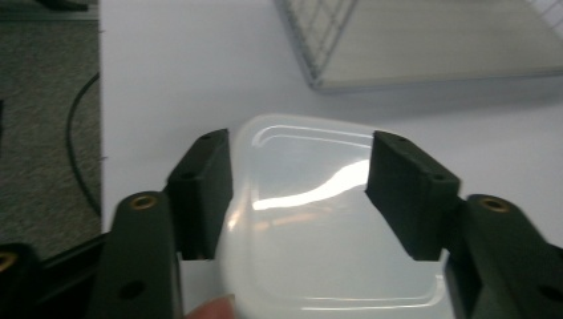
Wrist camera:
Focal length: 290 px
Query: What is the distance between the translucent lid @ (318, 225) and the spot at (194, 31), measured point to point? In inches, please. A rough figure will do. Just the number.
Result: 8
Query: Guess how far the translucent lid @ (318, 225) is from the lens. In inches, please. A rough figure will do. Just the number.
Result: 8
Query: Along the viewing direction, how far away is the spot at (538, 152)? In inches, please. A rough figure will do. Just the number.
Result: 12
Query: Report the depth value at the spot at (306, 118). In inches, please. A rough figure will do. Just the number.
Result: 10
